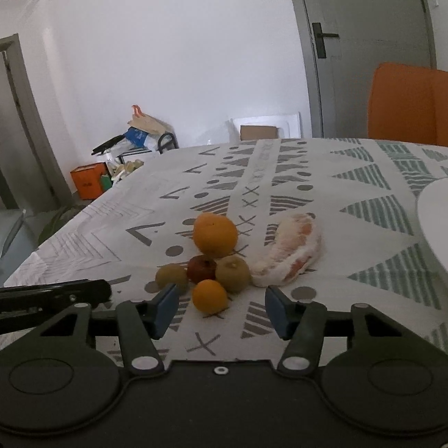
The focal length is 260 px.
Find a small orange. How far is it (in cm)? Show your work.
Location: (210, 299)
Edges: (201, 281), (217, 312)
Size in pixels = sqrt((217 - 201)^2 + (312 - 281)^2) = 35 px
Actual size: about 2.5 cm
Distance from the camera = focal length * actual size / size in pixels = 260 * 2.5 / 35 = 18.6 cm
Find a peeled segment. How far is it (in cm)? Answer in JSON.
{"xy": [295, 247], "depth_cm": 19.7}
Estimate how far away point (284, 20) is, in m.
1.125
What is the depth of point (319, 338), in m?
0.067
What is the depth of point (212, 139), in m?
1.586
